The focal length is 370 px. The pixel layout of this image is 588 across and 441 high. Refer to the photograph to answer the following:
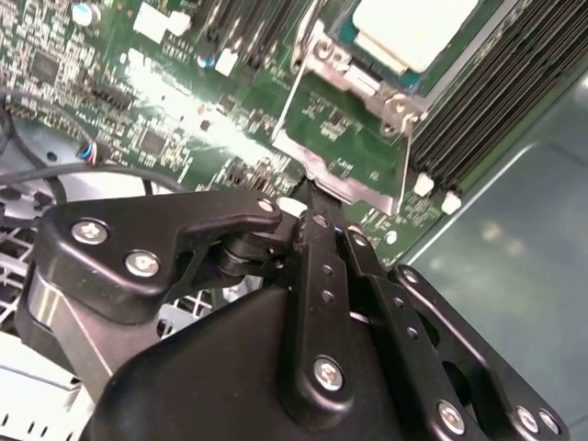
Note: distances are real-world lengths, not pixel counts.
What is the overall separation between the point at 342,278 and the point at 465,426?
40mm

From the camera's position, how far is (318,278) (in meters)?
0.087

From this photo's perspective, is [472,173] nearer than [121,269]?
No

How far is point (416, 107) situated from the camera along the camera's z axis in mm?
179

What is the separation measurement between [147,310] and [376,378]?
48mm

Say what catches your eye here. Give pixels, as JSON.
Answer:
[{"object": "silver cpu cover", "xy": [317, 167]}]

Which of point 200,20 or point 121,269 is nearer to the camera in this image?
point 121,269

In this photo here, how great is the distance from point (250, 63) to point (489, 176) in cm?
14.1

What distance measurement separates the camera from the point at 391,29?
0.159 metres

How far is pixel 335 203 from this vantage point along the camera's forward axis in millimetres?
151

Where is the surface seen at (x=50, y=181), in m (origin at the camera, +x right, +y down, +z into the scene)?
(-0.127, -0.020, 0.189)

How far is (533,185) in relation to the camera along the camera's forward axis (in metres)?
0.174

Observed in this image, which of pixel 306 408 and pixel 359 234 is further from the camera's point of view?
pixel 359 234

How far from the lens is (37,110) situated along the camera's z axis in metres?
0.183

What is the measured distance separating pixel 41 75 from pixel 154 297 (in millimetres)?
167

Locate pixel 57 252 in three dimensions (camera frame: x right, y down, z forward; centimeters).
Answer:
(-4.1, 0.6, 6.3)

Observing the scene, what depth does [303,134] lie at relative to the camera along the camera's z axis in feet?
0.627

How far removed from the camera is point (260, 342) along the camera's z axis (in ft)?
0.230
